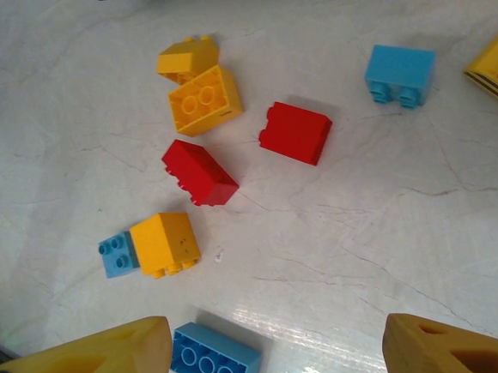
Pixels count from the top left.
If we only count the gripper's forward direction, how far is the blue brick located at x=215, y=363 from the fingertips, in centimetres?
9.3 cm.
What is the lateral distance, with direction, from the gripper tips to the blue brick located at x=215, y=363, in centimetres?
4.0 cm left.
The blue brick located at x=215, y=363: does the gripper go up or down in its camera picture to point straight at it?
Down.
